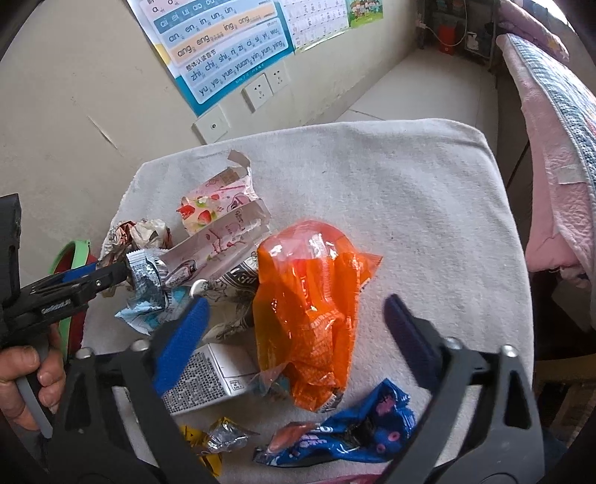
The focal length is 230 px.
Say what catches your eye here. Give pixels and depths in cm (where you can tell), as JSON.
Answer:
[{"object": "dark-blue snack wrapper", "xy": [346, 429]}, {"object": "pink strawberry-print carton", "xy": [219, 209]}, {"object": "pinyin chart", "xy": [222, 48], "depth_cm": 41.0}, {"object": "orange plastic wrapper", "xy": [310, 308], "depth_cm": 11.1}]

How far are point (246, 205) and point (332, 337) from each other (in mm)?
114

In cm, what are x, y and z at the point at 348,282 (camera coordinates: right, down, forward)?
(3.1, 2.9, 13.2)

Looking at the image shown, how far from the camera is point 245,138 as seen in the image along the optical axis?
0.28 meters

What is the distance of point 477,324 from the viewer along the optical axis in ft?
0.42

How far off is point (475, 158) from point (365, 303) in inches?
8.14

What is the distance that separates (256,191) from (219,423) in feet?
0.71

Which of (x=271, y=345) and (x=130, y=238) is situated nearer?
(x=271, y=345)

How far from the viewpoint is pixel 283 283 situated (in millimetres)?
110

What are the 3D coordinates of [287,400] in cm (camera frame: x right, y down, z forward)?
(-0.7, 12.7, 14.1)

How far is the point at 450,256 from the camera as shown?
0.16 meters

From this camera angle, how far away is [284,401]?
5.55 inches

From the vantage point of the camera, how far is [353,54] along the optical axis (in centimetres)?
78.2

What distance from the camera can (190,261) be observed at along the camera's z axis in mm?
174

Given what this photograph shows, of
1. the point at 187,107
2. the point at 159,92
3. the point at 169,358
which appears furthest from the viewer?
the point at 187,107

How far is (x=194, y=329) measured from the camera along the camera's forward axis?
0.302 feet

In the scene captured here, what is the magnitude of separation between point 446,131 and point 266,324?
0.904 feet

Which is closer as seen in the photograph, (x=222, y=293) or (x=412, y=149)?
(x=222, y=293)
